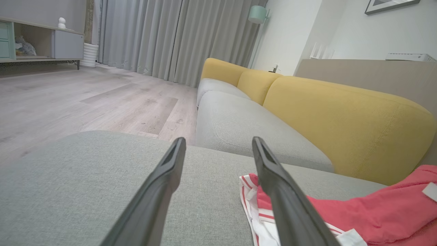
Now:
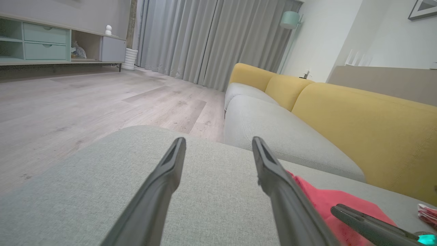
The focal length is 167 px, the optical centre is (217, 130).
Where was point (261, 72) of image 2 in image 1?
[232, 67]
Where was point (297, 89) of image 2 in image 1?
[267, 83]
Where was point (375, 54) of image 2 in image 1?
[336, 47]
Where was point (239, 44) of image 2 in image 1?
[209, 39]
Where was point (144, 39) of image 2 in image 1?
[106, 33]
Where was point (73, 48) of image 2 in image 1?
[18, 44]
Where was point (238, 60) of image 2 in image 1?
[209, 55]
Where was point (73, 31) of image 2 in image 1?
[16, 24]
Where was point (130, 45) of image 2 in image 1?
[89, 40]
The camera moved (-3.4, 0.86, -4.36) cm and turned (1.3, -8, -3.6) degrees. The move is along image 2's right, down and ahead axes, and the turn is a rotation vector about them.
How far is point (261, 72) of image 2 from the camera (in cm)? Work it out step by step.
Same point in image 1: (232, 67)
Lens distortion: small
Without the rotation = (232, 67) rotated by (-1.3, 8, 3.6) degrees = (260, 72)
Parallax in x = 260 - 261 = -1 px, too small to triangulate
Depth by eye ≈ 271.1 cm
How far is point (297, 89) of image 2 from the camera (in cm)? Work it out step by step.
Same point in image 1: (267, 83)
Lens distortion: small
Without the rotation = (267, 83) rotated by (-1.3, 8, 3.6) degrees = (296, 89)
Parallax in x = 296 - 297 = -1 px, too small to triangulate
Depth by eye ≈ 164.2 cm
